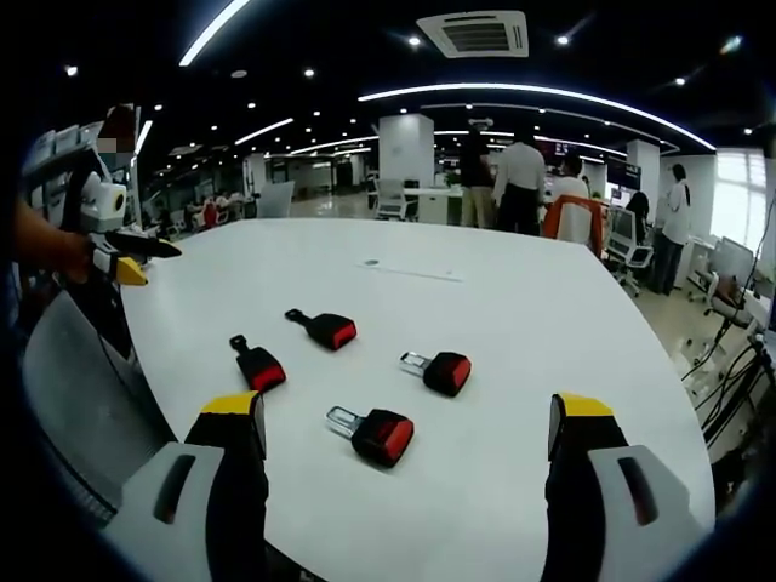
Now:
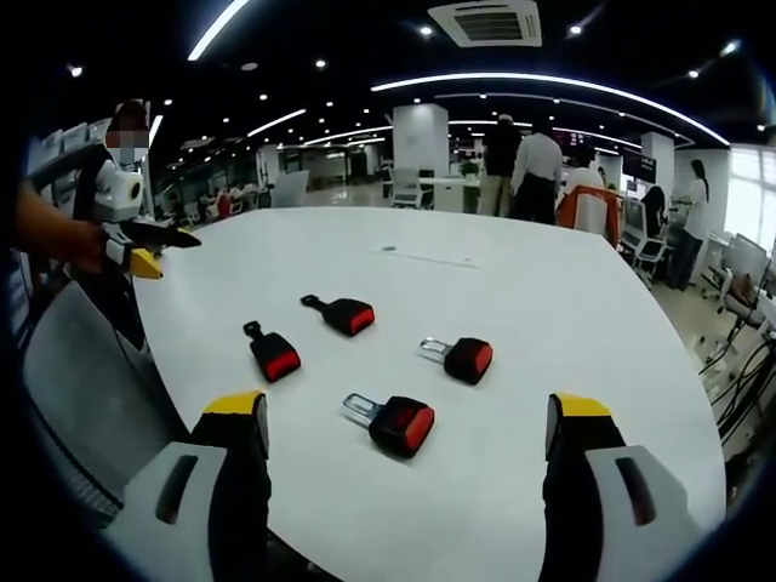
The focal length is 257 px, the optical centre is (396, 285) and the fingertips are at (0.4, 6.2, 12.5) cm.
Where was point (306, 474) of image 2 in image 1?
[293, 483]
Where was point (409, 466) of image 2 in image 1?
[390, 475]
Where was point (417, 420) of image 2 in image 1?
[397, 431]
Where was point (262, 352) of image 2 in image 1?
[248, 365]
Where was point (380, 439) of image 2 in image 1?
[363, 449]
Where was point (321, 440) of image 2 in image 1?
[307, 451]
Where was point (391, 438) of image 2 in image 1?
[372, 449]
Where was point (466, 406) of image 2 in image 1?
[445, 418]
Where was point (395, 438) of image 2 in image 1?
[376, 449]
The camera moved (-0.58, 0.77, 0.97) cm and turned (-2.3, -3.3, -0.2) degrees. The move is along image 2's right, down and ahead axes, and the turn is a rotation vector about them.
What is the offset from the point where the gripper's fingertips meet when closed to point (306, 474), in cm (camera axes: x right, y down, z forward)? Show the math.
Same point in image 1: (293, 483)
Lens distortion: too large to triangulate
Depth ≈ 17.1 cm
Right of the camera ≈ -8.0 cm
Down from the camera ≈ 16.8 cm
Offset = (right, down, depth) − fingertips = (-8.0, 16.8, 17.1) − (0.4, 6.2, 12.5) = (-8.4, 10.6, 4.6) cm
Between the fingers? no
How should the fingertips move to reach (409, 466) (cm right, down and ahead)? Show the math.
Same point in image 1: (390, 475)
Lens distortion: too large to triangulate
Depth ≈ 18.5 cm
Right of the camera ≈ 1.2 cm
Down from the camera ≈ 16.0 cm
Offset = (right, down, depth) − fingertips = (1.2, 16.0, 18.5) − (0.4, 6.2, 12.5) = (0.8, 9.8, 6.0) cm
Between the fingers? no
